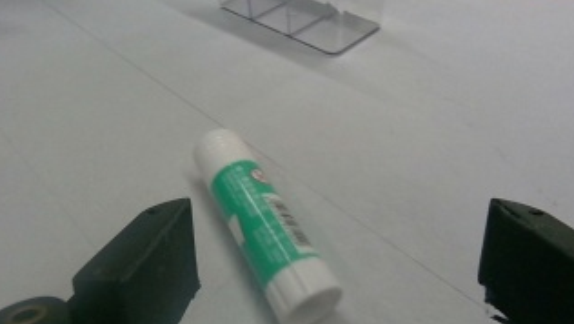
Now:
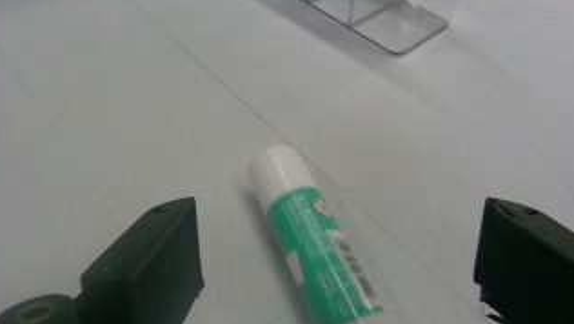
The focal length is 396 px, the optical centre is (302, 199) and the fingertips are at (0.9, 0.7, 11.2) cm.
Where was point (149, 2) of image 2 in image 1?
[105, 31]
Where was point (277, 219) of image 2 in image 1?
[218, 191]
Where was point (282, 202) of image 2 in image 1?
[222, 174]
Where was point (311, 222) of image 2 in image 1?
[248, 188]
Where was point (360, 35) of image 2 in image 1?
[300, 42]
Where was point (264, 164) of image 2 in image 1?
[205, 146]
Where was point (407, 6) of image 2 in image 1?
[337, 13]
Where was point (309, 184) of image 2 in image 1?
[248, 158]
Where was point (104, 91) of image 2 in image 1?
[61, 108]
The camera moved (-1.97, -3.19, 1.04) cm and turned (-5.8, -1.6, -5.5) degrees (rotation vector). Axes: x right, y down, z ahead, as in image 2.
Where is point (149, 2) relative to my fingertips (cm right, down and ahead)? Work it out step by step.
Match in image 1: (105, 31)
Lens distortion: small
Corrected for the turn = (105, 31) rotated by (5.8, 1.6, 5.5) degrees = (128, -35)
Disparity in y = -35 - 2 = -37 px
Pixels from centre = -35 - 199 = -234 px
Depth = (focal length * move down - pixels from centre * move ahead) / disparity = (396 * (-3.19) - (-234) * 1.04) / (-37) = (-1263.24 - (-243.36)) / (-37) = -1019.88 / (-37) = 27.6 cm
Right of the camera = (x - centre x) * depth / focal length = (149 - 302) * 27.6 / 396 = -10.7 cm
Down from the camera = (y - centre y) * depth / focal length = (2 - 199) * 27.6 / 396 = -13.7 cm
Offset = (right, down, depth) - fingertips = (-10.7, -13.7, 27.6) - (0.9, 0.7, 11.2) = (-11.6, -14.4, 16.4) cm
Is that point where the fingertips would close? no
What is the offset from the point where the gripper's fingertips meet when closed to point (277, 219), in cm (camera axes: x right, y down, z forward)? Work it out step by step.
Match in image 1: (218, 191)
Lens distortion: small
Corrected for the turn = (218, 191) rotated by (5.8, 1.6, 5.5) degrees = (232, 143)
Disparity in y = 143 - 219 = -76 px
Pixels from centre = 143 - 199 = -56 px
Depth = (focal length * move down - pixels from centre * move ahead) / disparity = (396 * (-3.19) - (-56) * 1.04) / (-76) = (-1263.24 - (-58.24)) / (-76) = -1205 / (-76) = 15.9 cm
Right of the camera = (x - centre x) * depth / focal length = (277 - 302) * 15.9 / 396 = -1.0 cm
Down from the camera = (y - centre y) * depth / focal length = (219 - 199) * 15.9 / 396 = 0.8 cm
Offset = (right, down, depth) - fingertips = (-1.0, 0.8, 15.9) - (0.9, 0.7, 11.2) = (-1.9, 0.1, 4.7) cm
Is that point where the fingertips would close? no
